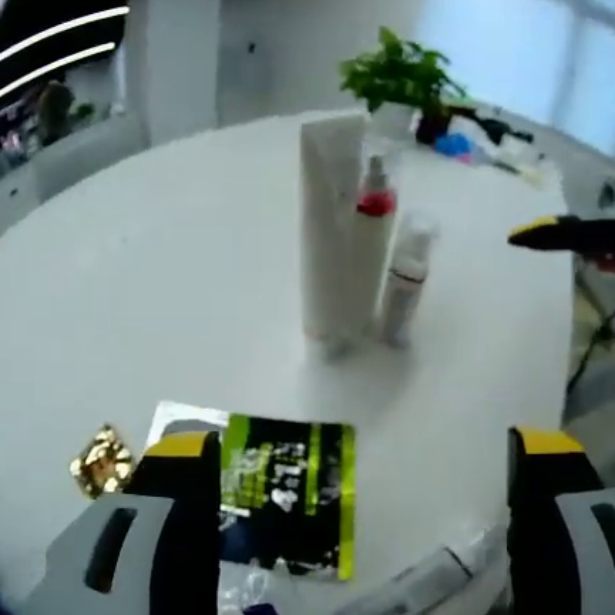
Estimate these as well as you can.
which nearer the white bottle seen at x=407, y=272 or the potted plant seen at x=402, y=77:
white bottle
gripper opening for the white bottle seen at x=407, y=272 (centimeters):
2.5
